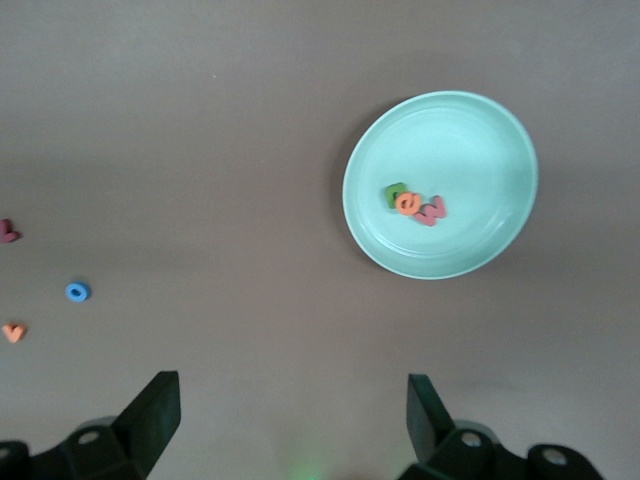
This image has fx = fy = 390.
[INFO] the green plate est. width (centimeters): 20
